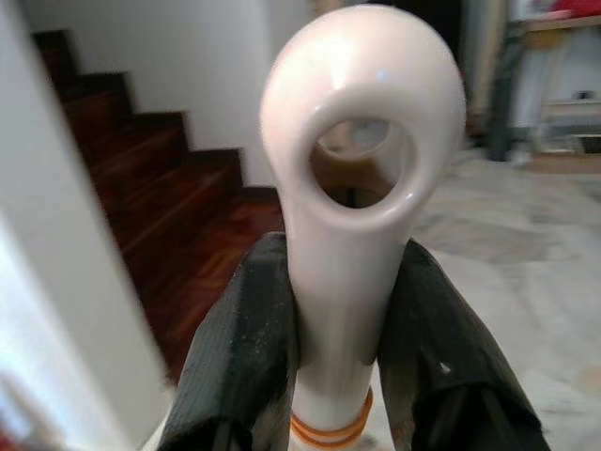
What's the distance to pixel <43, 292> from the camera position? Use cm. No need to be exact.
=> Maybe 61 cm.
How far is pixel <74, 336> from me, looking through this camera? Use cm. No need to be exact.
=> Pixel <74, 336> sits about 66 cm away.
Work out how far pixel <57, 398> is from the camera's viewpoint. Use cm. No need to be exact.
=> Close to 79 cm.
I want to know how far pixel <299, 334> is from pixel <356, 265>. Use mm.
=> roughly 21 mm
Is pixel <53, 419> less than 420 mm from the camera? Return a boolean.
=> False
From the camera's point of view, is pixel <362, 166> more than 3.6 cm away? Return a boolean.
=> True
